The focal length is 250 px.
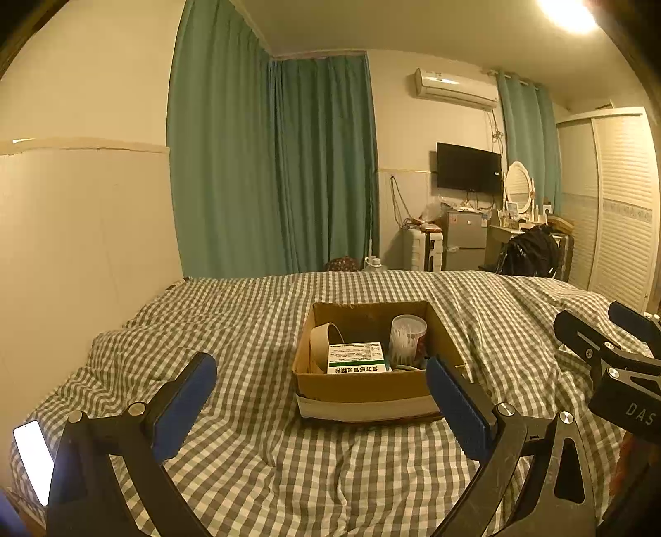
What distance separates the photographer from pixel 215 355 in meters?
0.466

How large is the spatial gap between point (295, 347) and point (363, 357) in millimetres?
195

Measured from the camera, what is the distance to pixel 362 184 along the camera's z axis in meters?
2.269

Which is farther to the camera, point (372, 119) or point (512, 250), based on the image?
point (372, 119)

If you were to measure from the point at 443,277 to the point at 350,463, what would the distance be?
0.613 metres

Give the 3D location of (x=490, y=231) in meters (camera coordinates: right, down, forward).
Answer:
(1.571, -0.471, 1.939)

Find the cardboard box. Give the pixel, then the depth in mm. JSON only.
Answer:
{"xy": [364, 388], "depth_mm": 282}

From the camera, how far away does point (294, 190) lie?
2323 millimetres

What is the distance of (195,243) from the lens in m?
0.998

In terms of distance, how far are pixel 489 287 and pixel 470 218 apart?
1.524m

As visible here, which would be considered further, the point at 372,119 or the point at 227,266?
the point at 372,119

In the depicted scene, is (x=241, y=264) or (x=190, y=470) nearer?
(x=190, y=470)

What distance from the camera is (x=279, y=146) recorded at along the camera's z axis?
2131 millimetres

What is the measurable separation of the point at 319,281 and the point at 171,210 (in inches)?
22.85

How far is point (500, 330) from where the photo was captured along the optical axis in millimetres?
442

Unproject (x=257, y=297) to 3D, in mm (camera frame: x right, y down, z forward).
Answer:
(-182, 42, 715)

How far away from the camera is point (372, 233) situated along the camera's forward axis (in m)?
2.379

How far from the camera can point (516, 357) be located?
36.8cm
